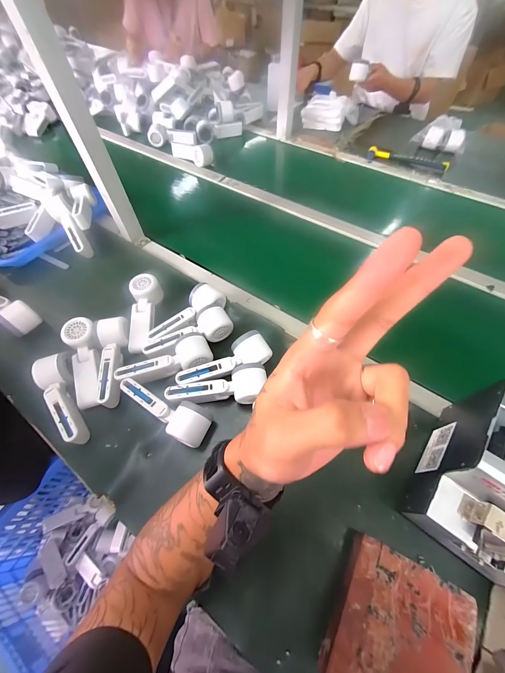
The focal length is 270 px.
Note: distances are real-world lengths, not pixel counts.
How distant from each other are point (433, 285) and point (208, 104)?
124.3 cm

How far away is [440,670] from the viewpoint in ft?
0.919

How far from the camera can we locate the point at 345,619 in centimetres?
30.4

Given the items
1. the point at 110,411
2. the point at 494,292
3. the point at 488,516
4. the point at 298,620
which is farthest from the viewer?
the point at 494,292

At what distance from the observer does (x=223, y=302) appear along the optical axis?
55.9cm

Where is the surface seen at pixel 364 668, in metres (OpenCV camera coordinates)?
(0.117, 0.345, 0.284)

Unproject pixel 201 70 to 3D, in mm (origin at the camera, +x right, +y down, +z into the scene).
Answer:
(-205, -1071, 1100)

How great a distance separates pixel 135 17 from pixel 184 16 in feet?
0.779

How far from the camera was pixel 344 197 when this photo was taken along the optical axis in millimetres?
981

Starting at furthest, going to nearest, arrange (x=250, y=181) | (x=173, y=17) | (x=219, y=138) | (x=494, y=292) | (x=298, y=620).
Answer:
(x=173, y=17), (x=250, y=181), (x=219, y=138), (x=494, y=292), (x=298, y=620)

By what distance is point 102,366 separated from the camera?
0.482 m

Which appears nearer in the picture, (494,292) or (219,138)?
(494,292)

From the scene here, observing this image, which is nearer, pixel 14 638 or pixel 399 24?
pixel 14 638

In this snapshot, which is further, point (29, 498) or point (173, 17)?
point (173, 17)

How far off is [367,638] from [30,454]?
0.838 m

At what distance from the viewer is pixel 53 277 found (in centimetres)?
66.9

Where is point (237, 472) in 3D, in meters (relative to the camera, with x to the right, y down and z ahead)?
(-0.012, 0.110, 0.221)

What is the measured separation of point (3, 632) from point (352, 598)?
2.717 ft

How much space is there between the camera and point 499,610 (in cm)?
33.2

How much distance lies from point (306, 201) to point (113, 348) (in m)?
0.940

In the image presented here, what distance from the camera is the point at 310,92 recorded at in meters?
1.129

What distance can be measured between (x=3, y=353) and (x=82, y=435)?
25.7 cm

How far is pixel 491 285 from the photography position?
1.954ft
